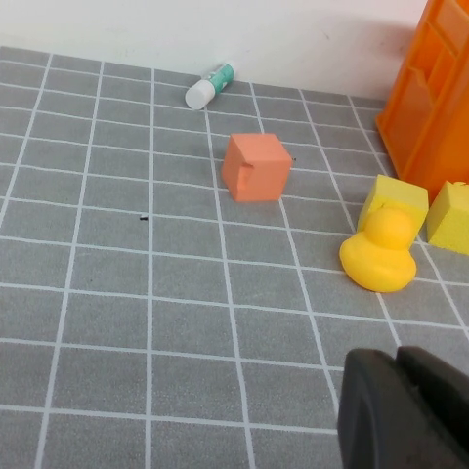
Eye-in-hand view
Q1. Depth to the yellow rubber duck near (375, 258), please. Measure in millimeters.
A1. roughly 381 millimeters

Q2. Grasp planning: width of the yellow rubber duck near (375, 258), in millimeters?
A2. roughly 52 millimeters

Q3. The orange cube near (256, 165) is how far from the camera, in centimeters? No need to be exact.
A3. roughly 42 centimeters

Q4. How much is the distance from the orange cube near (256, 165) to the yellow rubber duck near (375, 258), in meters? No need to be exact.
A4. roughly 0.10 meters

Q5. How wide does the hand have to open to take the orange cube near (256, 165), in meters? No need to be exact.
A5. roughly 0.05 meters

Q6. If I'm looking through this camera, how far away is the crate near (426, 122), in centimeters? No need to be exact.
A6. roughly 45 centimeters

